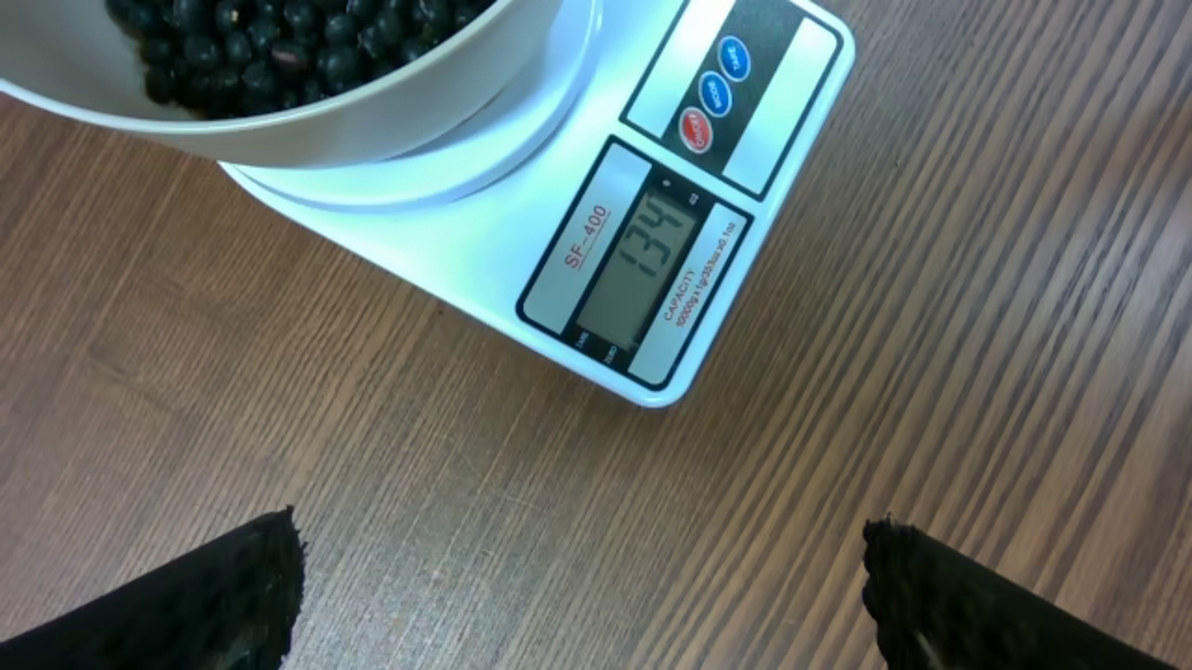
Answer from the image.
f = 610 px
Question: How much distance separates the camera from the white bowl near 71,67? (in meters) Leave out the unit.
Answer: 0.148

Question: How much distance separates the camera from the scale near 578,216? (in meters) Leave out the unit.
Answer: 0.198

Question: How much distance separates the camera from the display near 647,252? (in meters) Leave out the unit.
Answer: 0.200

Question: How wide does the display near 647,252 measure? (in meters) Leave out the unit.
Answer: 0.020

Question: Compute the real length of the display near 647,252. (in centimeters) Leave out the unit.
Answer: 5.1

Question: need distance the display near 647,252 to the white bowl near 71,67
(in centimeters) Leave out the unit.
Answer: 16.0

